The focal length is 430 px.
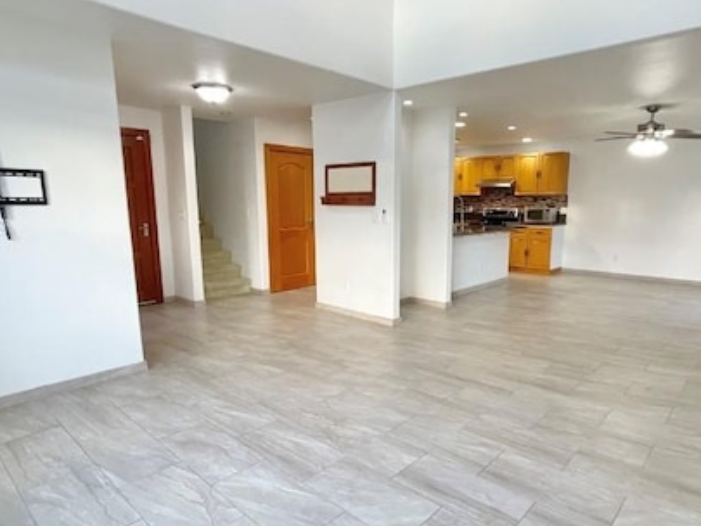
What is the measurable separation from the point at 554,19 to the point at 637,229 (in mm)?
6023

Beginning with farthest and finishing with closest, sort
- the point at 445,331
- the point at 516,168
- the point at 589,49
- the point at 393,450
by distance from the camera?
the point at 516,168
the point at 445,331
the point at 589,49
the point at 393,450

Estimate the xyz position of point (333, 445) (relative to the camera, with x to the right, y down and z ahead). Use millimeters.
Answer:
(-91, 1127, 2639)

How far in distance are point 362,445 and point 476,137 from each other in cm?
713

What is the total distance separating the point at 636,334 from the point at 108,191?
5.48 metres

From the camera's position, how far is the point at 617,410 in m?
2.95

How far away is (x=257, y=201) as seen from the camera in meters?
6.92

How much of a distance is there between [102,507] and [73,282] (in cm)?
198

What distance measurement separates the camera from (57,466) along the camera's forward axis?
2562mm

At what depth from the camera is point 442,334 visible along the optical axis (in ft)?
15.7

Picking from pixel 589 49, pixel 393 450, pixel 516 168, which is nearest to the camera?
pixel 393 450

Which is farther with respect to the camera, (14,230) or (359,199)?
(359,199)

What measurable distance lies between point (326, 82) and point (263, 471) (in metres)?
3.70

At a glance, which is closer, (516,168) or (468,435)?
(468,435)

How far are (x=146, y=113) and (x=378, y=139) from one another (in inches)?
130

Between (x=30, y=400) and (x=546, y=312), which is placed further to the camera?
(x=546, y=312)

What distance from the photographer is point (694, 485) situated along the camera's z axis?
2129 mm

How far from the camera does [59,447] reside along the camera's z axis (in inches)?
109

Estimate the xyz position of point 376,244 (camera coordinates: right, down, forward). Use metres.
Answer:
(0.35, -0.21, 5.30)

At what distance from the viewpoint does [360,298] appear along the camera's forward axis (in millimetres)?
5547

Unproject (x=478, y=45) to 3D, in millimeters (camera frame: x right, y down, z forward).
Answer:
(1194, -1975, 3958)

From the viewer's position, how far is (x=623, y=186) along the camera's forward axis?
800 centimetres

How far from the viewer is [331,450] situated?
2.58 m
